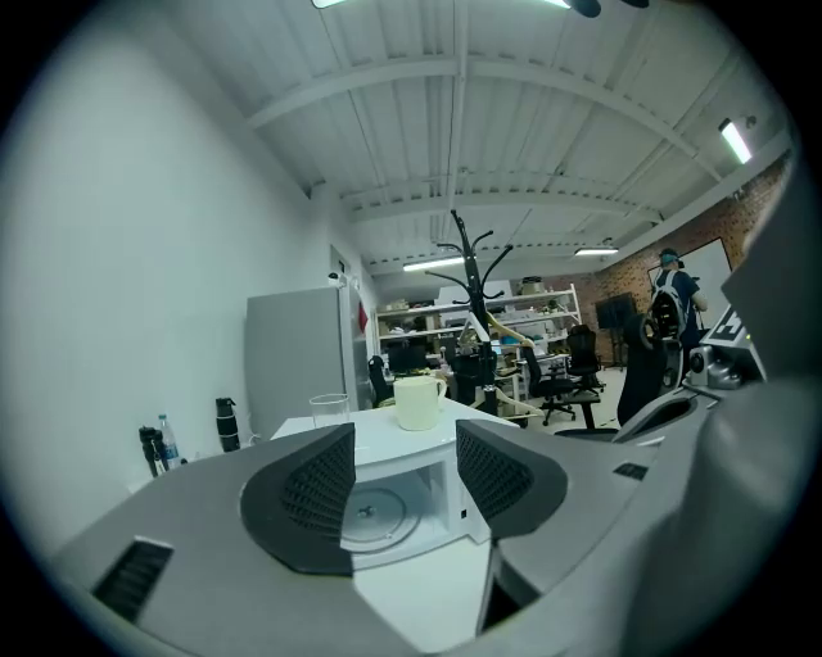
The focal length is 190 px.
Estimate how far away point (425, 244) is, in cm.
330.0
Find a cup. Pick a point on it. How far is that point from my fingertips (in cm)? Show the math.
Where the fingertips would meet: pixel (419, 413), depth ≈ 11.0 cm
Cup: pixel (420, 401), depth ≈ 33.5 cm
Forward = object depth − fingertip depth = 33.5 − 11.0 = 22.5 cm
Right of the fingertips ≈ 1.8 cm
Down from the fingertips ≈ 8.6 cm
Total distance = √(forward² + right² + down²) = √(22.5² + 1.8² + 8.6²) = 24.2 cm
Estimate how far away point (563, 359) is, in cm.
281.6
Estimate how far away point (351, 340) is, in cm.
81.9
